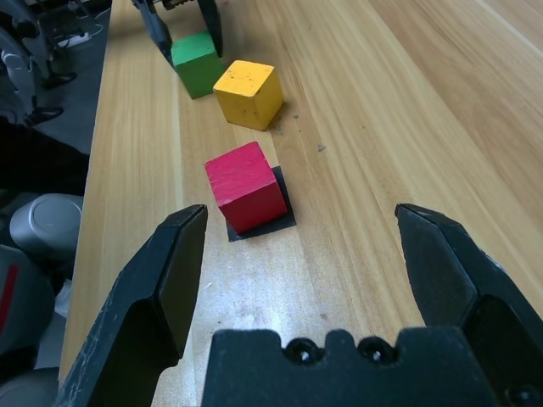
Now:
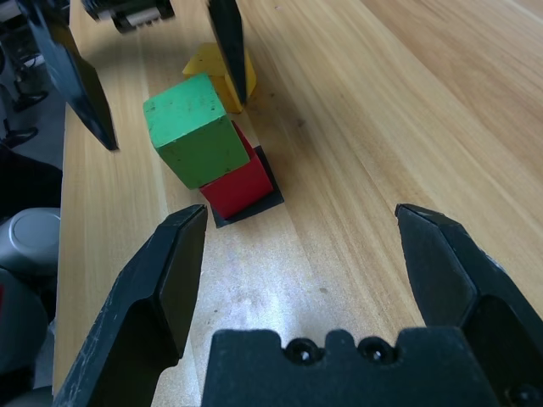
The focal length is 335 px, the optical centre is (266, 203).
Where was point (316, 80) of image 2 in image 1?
[340, 107]
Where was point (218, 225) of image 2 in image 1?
[230, 239]
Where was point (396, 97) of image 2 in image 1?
[416, 136]
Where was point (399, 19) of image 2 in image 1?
[428, 57]
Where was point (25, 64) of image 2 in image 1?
[59, 44]
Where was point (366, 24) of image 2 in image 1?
[396, 57]
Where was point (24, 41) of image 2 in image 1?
[60, 22]
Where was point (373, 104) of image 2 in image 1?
[393, 139]
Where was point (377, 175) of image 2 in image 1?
[389, 210]
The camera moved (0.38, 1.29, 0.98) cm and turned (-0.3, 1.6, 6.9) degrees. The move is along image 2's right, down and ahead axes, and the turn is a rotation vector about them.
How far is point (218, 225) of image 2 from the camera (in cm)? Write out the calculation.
Same point in image 1: (230, 239)
Lens distortion: small
Corrected for the turn = (230, 239) rotated by (0.3, -1.6, -6.9) degrees = (225, 242)
Parallax in y = 242 - 225 = 17 px
Pixels from centre = 242 - 203 = 39 px
Depth = (focal length * move down - pixels from centre * move ahead) / parallax = (335 * 1.29 - 39 * 0.98) / 17 = (432.15 - 38.22) / 17 = 393.93 / 17 = 23.2 cm
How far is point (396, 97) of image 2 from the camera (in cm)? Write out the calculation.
Same point in image 1: (416, 136)
Lens distortion: small
Corrected for the turn = (416, 136) rotated by (0.3, -1.6, -6.9) degrees = (396, 118)
Parallax in y = 118 - 97 = 21 px
Pixels from centre = 118 - 203 = -85 px
Depth = (focal length * move down - pixels from centre * move ahead) / parallax = (335 * 1.29 - (-85) * 0.98) / 21 = (432.15 - (-83.3)) / 21 = 515.45 / 21 = 24.5 cm
